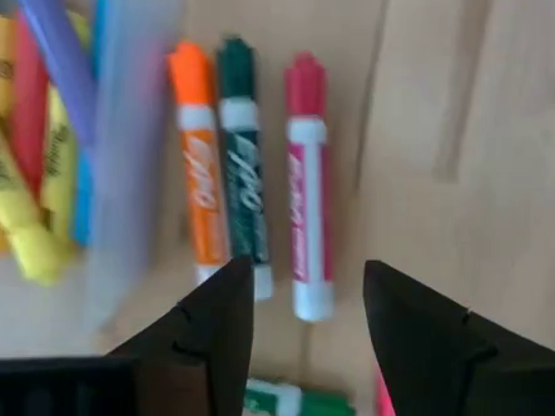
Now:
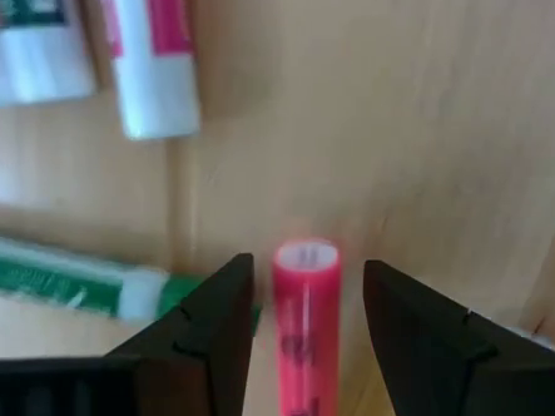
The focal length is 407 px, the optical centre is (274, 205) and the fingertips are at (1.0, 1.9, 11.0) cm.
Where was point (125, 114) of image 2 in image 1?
[298, 308]
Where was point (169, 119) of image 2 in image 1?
[321, 313]
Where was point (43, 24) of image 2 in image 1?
[262, 266]
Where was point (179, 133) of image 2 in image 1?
[323, 318]
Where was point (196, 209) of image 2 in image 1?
[318, 351]
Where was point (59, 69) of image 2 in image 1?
[267, 287]
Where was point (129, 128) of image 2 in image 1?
[302, 317]
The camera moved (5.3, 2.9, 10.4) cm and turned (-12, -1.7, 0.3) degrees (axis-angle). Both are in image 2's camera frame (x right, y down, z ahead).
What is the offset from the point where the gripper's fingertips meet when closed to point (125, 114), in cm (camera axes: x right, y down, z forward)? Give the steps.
In image 1: (298, 308)
Lens distortion: small
Corrected for the turn = (298, 308) rotated by (12, 1.7, -0.3) degrees = (310, 221)
Parallax in x = 310 - 125 = 185 px
Pixels from centre = 310 - 274 = 36 px
Depth = (focal length * move right - pixels from centre * move ahead) / parallax = (407 * 5.3 - 36 * 10.4) / 185 = (2157.1 - 374.4) / 185 = 1782.7 / 185 = 9.6 cm
Right of the camera = (x - centre x) * depth / focal length = (125 - 274) * 9.6 / 407 = -3.5 cm
Down from the camera = (y - centre y) * depth / focal length = (114 - 205) * 9.6 / 407 = -2.1 cm
Offset = (right, down, depth) - fingertips = (-3.5, -2.1, 9.6) - (1.0, 1.9, 11.0) = (-4.5, -4.0, -1.4) cm
Between the fingers? no
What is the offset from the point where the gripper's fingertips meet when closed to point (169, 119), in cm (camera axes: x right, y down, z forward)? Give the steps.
In image 1: (321, 313)
Lens distortion: small
Corrected for the turn = (321, 313) rotated by (12, 1.7, -0.3) degrees = (332, 225)
Parallax in x = 332 - 169 = 163 px
Pixels from centre = 332 - 274 = 58 px
Depth = (focal length * move right - pixels from centre * move ahead) / parallax = (407 * 5.3 - 58 * 10.4) / 163 = (2157.1 - 603.2) / 163 = 1553.9 / 163 = 9.5 cm
Right of the camera = (x - centre x) * depth / focal length = (169 - 274) * 9.5 / 407 = -2.5 cm
Down from the camera = (y - centre y) * depth / focal length = (119 - 205) * 9.5 / 407 = -2.0 cm
Offset = (right, down, depth) - fingertips = (-2.5, -2.0, 9.5) - (1.0, 1.9, 11.0) = (-3.5, -3.9, -1.5) cm
Between the fingers? no
